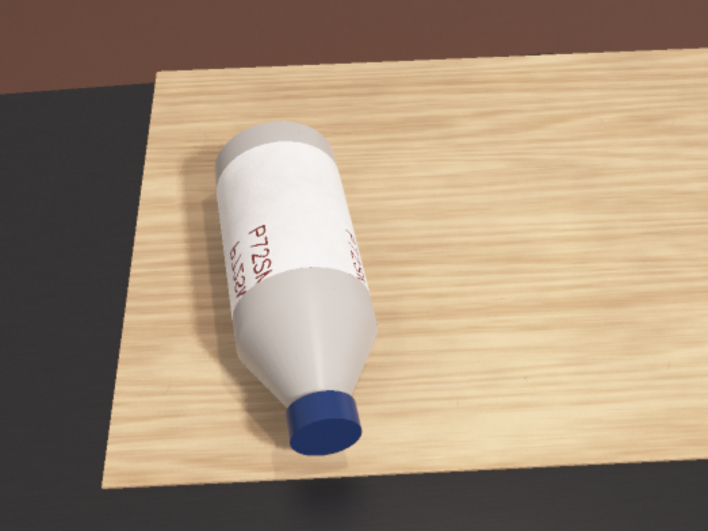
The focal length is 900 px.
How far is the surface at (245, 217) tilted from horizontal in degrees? 38
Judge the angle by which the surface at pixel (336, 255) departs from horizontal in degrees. 34
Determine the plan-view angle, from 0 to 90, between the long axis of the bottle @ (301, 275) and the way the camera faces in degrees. 11
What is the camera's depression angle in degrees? 51
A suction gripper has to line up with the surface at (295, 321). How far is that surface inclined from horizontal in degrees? 32
